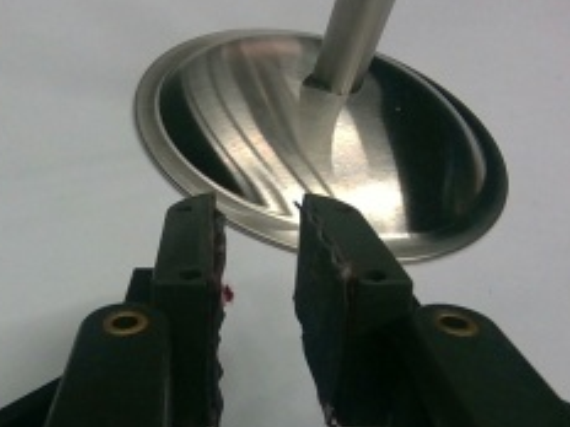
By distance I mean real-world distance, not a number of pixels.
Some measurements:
Q1. Kindly provide the distance between the spot at (x=234, y=398) and the spot at (x=57, y=423).
A1. Roughly 8.0cm

Q2. Kindly provide the distance between the spot at (x=160, y=123) and the spot at (x=269, y=30).
A2. Roughly 9.1cm

Q3. Kindly provide the distance between the spot at (x=335, y=163) and the spot at (x=57, y=212).
A3. Roughly 9.8cm

Q4. Which is farther away in this picture, the spot at (x=57, y=212) or the spot at (x=160, y=123)?
A4. The spot at (x=160, y=123)

Q5. The spot at (x=269, y=30) or the spot at (x=335, y=163): which one is nearer the camera?
A5. The spot at (x=335, y=163)

Q6. Range to the spot at (x=310, y=13)?
A6. Roughly 29.7cm

